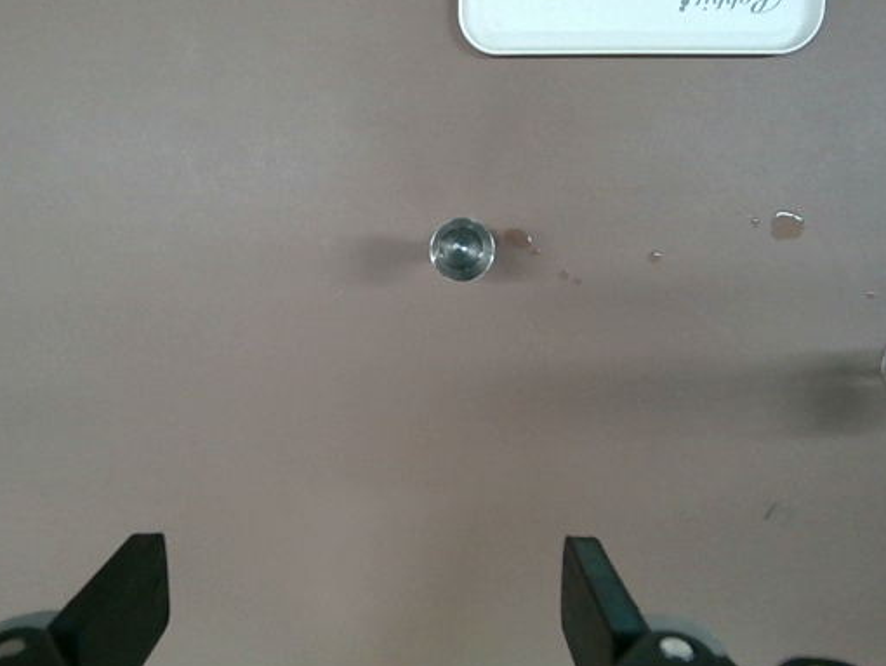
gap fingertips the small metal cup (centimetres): 44
